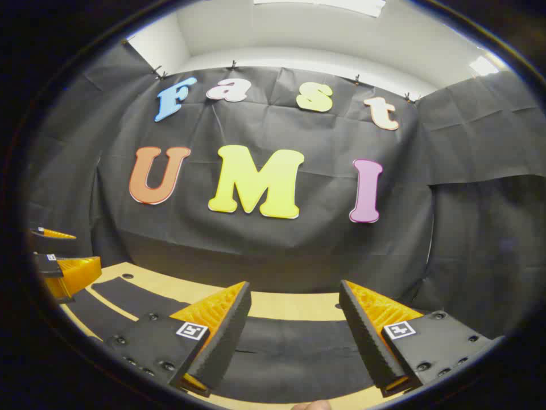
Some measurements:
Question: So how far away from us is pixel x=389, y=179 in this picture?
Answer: Around 80.2 centimetres.

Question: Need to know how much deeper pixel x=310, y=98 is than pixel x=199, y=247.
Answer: Just about 14.8 centimetres.

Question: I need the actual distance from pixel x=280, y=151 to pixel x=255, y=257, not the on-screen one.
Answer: About 51.9 centimetres, straight-line.

